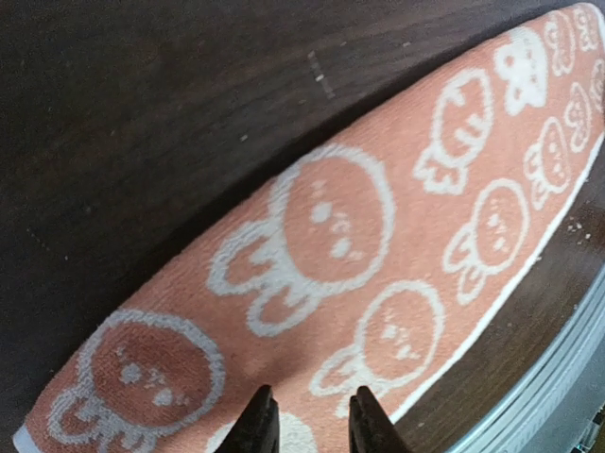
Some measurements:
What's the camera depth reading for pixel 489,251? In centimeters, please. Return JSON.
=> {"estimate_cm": 14.4}
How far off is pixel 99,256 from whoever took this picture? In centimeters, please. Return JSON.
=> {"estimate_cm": 8.4}
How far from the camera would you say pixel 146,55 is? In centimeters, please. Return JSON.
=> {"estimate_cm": 8.0}
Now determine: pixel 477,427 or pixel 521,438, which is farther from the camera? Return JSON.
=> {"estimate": "pixel 521,438"}
